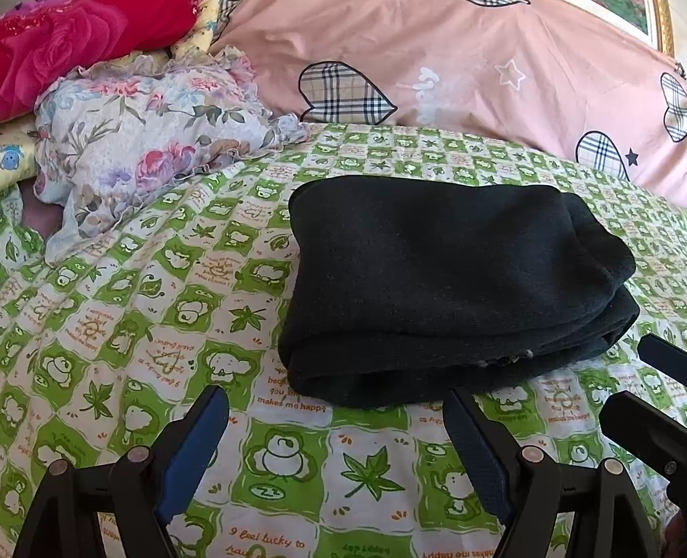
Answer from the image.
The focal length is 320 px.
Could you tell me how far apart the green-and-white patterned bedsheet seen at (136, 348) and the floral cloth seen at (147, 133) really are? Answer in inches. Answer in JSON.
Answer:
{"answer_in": 12.0}
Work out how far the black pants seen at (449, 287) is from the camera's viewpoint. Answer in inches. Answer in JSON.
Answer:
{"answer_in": 5.5}
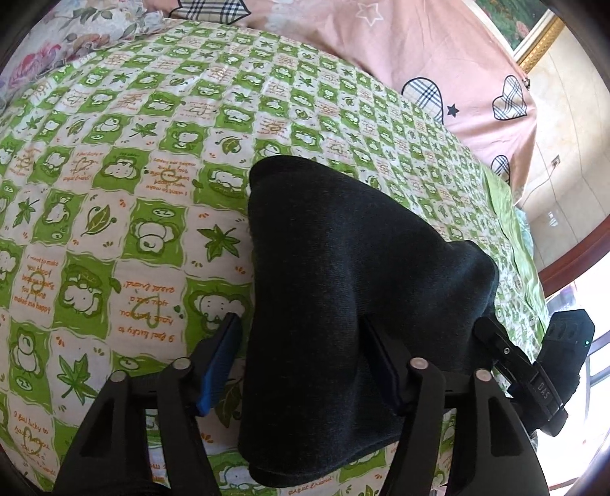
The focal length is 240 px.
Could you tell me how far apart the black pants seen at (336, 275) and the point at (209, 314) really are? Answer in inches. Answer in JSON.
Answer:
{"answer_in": 2.7}
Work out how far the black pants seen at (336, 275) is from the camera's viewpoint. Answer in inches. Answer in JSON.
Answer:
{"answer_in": 3.8}
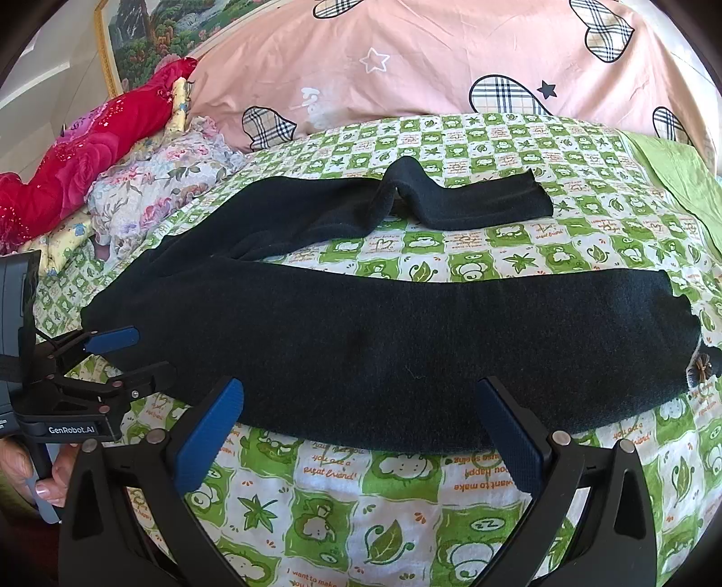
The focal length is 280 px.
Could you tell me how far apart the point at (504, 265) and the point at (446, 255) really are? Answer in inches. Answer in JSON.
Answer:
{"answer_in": 2.1}
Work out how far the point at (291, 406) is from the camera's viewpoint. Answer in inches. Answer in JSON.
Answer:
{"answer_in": 6.2}
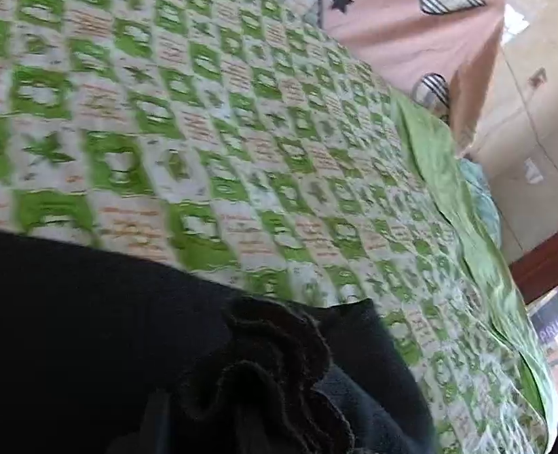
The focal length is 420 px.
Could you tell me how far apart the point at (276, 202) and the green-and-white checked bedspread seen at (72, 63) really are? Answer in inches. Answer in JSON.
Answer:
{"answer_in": 7.0}
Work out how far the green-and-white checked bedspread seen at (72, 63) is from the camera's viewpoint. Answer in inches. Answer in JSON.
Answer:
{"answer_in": 9.1}
